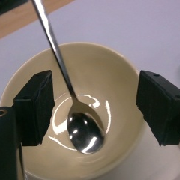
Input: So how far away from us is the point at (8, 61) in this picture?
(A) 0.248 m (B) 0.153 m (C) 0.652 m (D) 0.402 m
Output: A
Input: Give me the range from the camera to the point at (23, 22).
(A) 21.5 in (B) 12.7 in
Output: B
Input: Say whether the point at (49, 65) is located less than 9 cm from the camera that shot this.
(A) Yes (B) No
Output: B
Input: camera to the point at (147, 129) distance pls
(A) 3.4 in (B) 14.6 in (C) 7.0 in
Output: C
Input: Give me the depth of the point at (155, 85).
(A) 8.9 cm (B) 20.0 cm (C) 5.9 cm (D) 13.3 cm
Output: A
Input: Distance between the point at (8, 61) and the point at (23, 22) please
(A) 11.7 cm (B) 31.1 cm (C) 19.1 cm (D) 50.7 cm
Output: A
